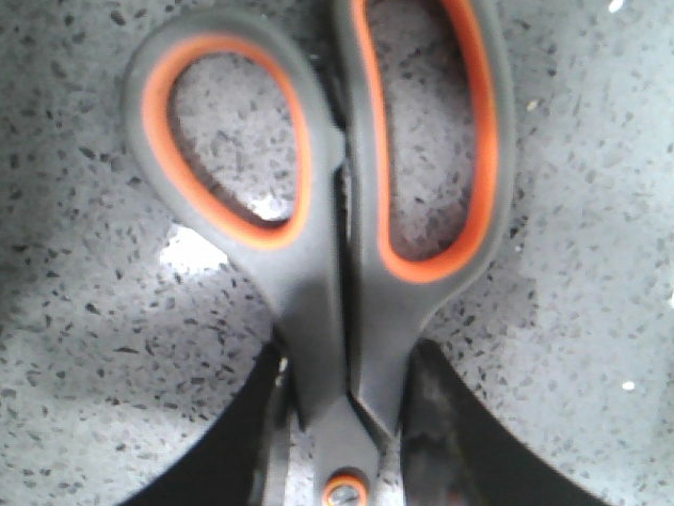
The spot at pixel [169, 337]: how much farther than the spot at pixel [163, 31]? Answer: It's 2.3 cm deeper.
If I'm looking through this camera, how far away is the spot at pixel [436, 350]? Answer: 11.4 cm or so.
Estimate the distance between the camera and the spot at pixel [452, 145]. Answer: Somewhere near 11.6 cm.
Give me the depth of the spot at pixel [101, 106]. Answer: Around 11.4 cm.
